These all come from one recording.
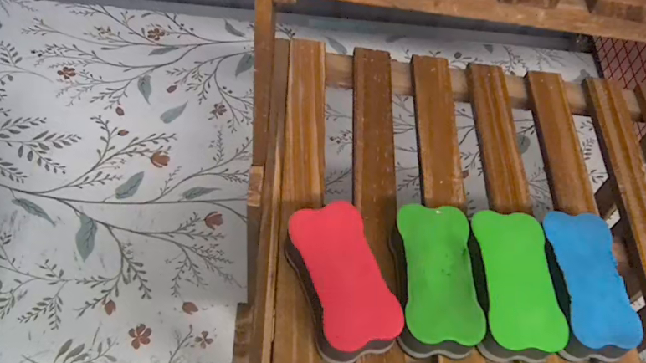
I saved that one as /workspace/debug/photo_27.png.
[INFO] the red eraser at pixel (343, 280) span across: 36 mm
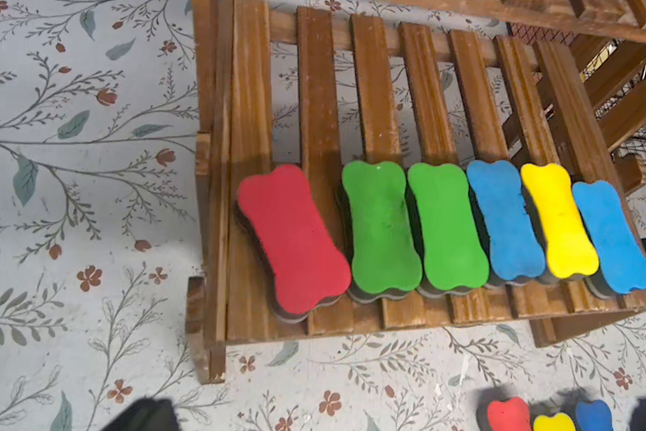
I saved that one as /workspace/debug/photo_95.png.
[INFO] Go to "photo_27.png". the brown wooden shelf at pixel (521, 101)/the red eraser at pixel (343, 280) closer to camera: the red eraser
